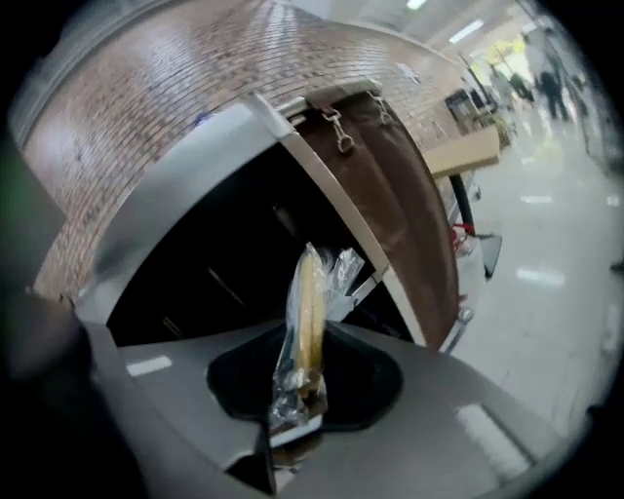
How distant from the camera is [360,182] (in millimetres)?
219

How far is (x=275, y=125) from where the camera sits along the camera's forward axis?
14.7 cm

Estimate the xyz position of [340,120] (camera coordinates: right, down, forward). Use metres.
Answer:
(0.046, -0.203, 0.188)

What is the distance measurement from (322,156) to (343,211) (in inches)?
3.41

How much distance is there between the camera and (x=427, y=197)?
27.6 cm

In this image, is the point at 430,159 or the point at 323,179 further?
the point at 430,159

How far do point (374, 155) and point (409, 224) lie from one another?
0.505ft

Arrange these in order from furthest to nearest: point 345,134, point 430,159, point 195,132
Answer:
point 430,159, point 345,134, point 195,132

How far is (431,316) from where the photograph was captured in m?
0.348

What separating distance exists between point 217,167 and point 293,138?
9.5cm

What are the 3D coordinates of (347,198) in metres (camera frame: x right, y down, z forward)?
(0.047, -0.066, 0.183)

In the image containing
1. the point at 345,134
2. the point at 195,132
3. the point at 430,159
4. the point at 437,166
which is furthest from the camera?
the point at 430,159

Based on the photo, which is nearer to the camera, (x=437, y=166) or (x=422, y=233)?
(x=422, y=233)

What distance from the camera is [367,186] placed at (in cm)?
22.5

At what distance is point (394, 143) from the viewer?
0.762 feet

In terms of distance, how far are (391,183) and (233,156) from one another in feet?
0.848

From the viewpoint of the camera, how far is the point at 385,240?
250mm

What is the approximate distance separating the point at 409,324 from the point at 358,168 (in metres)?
0.312

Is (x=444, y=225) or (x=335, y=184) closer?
(x=335, y=184)

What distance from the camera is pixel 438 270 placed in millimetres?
327

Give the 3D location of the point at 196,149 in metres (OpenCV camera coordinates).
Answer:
(-0.132, -0.114, 0.124)

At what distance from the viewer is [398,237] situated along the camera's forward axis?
0.262 m

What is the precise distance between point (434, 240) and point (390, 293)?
8.31 inches
